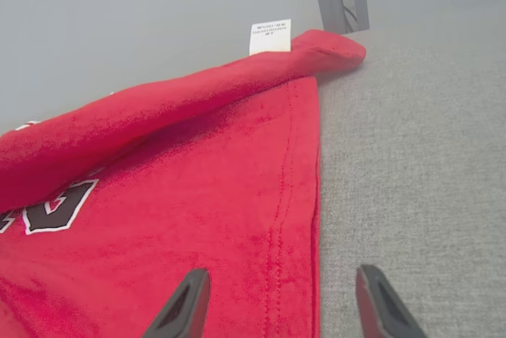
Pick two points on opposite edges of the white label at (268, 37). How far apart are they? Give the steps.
Real size ≈ 2.5 cm
Endpoints: (249, 39), (290, 35)
Size in the image = sqrt((290 - 249)^2 + (39 - 35)^2) = 41 px
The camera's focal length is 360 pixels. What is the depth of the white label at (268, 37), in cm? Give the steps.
Depth = focal length * real size / size in the image = 360 * 2.5 / 41 = 22.0 cm
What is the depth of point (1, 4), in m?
0.593
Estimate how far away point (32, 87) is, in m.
0.702
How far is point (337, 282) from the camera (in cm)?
12.7
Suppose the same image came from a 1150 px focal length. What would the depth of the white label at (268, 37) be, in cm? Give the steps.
Depth = focal length * real size / size in the image = 1150 * 2.5 / 41 = 70.1 cm
